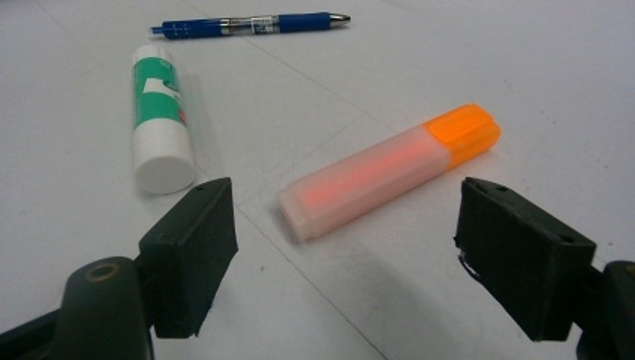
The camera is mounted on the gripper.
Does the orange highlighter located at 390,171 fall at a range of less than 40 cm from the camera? Yep.
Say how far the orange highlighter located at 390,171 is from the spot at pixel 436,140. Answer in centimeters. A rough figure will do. About 3 cm apart.
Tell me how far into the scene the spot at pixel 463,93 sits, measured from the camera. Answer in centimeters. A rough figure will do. 20 cm.
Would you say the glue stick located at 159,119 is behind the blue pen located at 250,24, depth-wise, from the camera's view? Nope.
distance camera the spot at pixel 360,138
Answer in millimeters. About 180 mm.
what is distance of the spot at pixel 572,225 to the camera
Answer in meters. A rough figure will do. I'd say 0.15 m.
